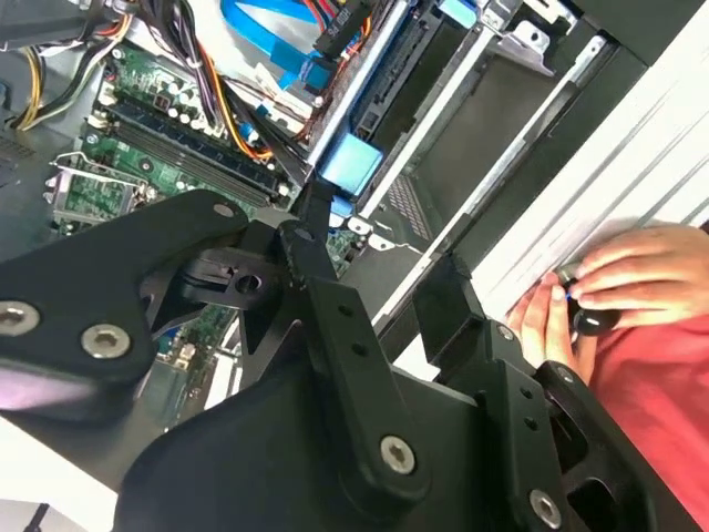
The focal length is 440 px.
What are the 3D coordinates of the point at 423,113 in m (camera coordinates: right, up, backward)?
(0.035, 0.074, -0.215)

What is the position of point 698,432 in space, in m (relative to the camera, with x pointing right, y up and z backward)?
(0.440, -0.215, -0.553)

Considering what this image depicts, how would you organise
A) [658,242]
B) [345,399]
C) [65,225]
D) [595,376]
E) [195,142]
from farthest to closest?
[595,376], [658,242], [65,225], [195,142], [345,399]

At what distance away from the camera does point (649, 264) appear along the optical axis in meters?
0.40

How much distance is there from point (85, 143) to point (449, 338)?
34.6cm

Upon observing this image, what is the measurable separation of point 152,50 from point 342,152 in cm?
20.3

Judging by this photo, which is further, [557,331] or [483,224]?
[557,331]

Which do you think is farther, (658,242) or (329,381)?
(658,242)

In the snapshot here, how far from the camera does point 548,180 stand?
21.3cm

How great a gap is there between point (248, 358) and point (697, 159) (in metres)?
0.47

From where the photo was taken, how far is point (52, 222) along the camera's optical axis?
15.35 inches

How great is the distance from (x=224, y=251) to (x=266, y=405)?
0.130 ft

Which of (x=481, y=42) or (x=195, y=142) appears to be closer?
(x=481, y=42)

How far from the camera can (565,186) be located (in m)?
0.41

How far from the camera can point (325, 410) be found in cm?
7.1

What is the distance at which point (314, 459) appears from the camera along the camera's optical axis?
0.07 metres

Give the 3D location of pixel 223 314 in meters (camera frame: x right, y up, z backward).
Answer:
(-0.128, -0.050, -0.435)

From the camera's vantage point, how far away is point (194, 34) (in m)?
0.26

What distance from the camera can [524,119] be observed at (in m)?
0.23

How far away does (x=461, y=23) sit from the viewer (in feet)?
0.61

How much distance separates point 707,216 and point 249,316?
0.50 metres

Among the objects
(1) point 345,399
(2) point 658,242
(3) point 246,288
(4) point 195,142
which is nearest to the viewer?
(1) point 345,399

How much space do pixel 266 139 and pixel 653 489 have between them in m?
0.27
